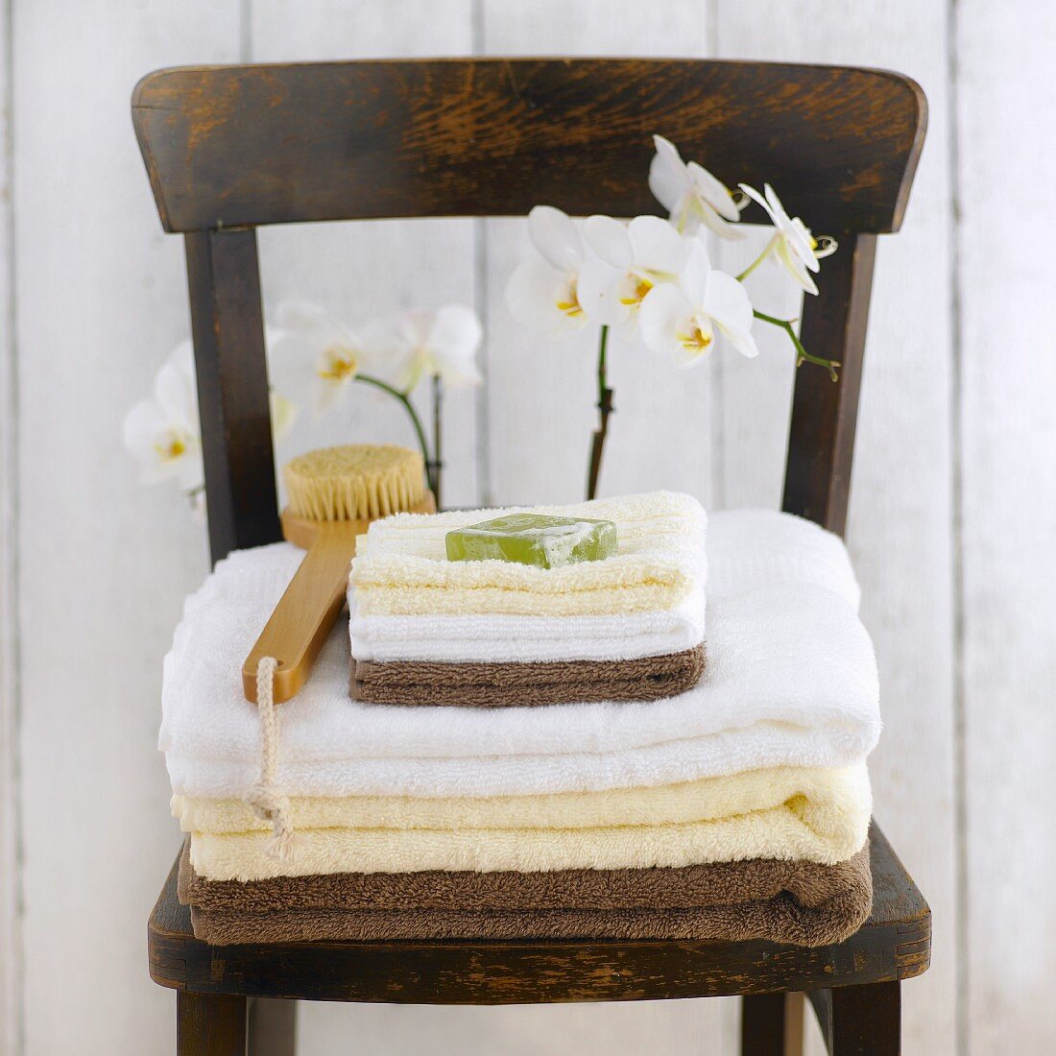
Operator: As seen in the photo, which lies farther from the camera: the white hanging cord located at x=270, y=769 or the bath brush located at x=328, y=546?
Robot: the bath brush
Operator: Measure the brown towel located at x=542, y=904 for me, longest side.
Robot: 0.333 meters
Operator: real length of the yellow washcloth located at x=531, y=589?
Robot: 0.172 meters
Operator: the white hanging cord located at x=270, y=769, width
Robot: 0.008 meters
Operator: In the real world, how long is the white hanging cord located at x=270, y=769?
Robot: 0.095 meters
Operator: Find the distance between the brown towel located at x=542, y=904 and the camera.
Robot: 0.828 meters
